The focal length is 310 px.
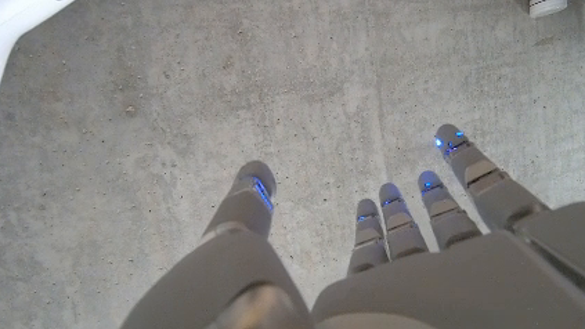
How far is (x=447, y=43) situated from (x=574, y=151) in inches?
30.20

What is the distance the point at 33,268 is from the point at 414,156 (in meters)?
1.076

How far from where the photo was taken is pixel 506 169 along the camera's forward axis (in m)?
1.087

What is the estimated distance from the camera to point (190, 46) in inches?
32.76

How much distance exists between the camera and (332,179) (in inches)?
36.77

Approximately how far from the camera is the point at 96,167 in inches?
32.22

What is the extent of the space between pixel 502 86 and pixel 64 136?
1.338 metres

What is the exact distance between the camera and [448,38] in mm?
974

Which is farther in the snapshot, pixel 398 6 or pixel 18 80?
pixel 398 6

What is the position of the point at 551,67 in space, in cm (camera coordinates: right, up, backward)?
(100.3, 34.8, -108.2)

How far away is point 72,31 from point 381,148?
0.842m

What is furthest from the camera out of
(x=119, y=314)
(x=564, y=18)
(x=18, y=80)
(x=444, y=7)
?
(x=564, y=18)

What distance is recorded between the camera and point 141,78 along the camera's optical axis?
0.819 m

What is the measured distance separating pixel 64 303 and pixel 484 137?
1356 mm

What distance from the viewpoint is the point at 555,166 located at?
3.747ft

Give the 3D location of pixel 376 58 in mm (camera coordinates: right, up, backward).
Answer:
(264, 298, -927)

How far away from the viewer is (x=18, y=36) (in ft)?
1.378

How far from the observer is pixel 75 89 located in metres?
0.799

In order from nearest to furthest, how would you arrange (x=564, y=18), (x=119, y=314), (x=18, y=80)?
(x=18, y=80) → (x=119, y=314) → (x=564, y=18)

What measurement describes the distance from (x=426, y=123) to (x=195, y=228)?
0.776 meters

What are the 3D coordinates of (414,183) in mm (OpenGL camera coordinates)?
(419, -59, -1001)

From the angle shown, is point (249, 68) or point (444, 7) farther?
point (444, 7)
